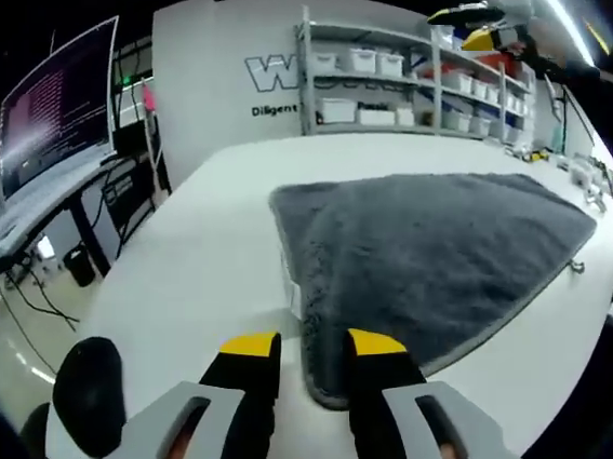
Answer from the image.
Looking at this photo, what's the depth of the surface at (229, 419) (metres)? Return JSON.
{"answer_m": 0.051}
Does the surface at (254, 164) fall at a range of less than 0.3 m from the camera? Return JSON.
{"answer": false}
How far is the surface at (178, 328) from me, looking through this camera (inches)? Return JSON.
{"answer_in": 5.6}
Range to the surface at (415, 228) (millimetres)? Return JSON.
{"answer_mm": 240}
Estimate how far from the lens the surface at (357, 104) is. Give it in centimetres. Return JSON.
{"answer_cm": 252.9}
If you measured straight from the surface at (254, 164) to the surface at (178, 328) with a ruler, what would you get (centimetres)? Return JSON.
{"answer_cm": 50.6}
